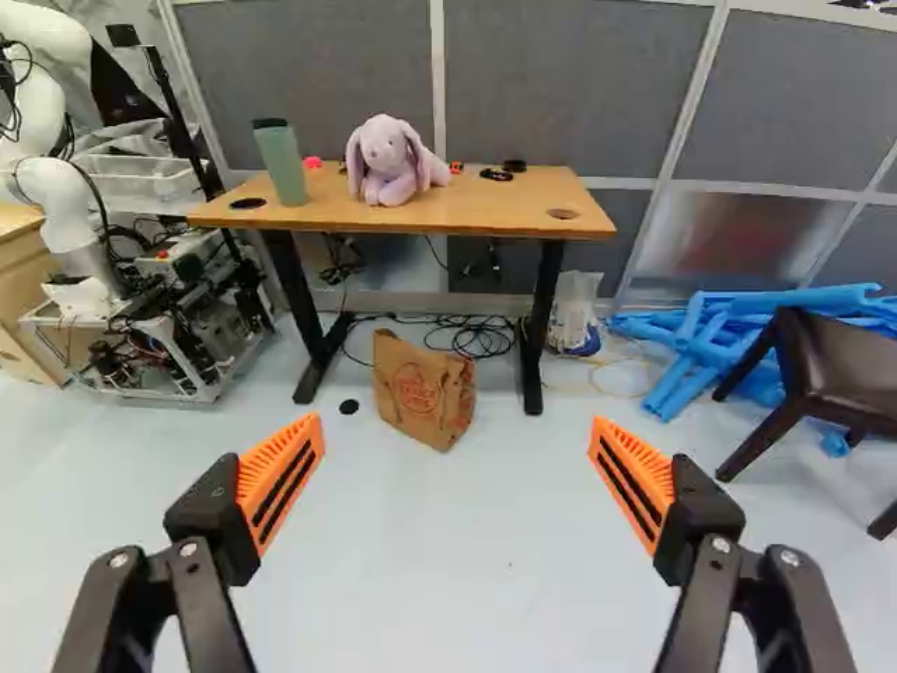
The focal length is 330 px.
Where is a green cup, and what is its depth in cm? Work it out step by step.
Location: (281, 160)
Edge pixels: (265, 165), (300, 155)
Size in pixels = sqrt((300 - 265)^2 + (165 - 155)^2) = 36 px
Actual size: about 8.5 cm
Depth = focal length * actual size / size in pixels = 330 * 8.5 / 36 = 77.9 cm
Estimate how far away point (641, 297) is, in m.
1.635
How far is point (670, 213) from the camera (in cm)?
136.8
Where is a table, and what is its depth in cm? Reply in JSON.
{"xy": [492, 215], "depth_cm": 84.2}
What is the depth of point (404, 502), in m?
0.996
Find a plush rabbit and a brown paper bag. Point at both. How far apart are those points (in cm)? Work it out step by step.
Plush rabbit: at (391, 160), depth: about 80.7 cm
Brown paper bag: at (425, 398), depth: about 108.8 cm
Offset across the image: about 61.9 cm
Depth offset = 108.8 - 80.7 = 28.1 cm
Distance = sqrt(offset across the image^2 + depth offset^2) = sqrt(61.9^2 + 28.1^2) = 68.0 cm
